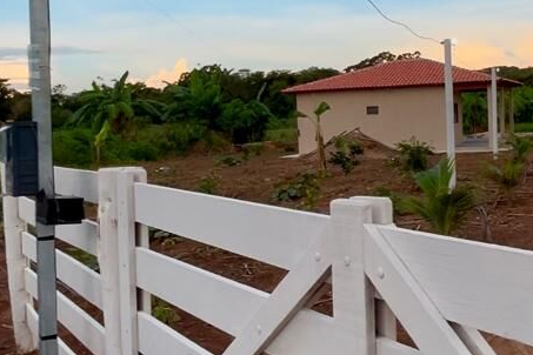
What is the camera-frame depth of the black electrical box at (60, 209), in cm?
326.8
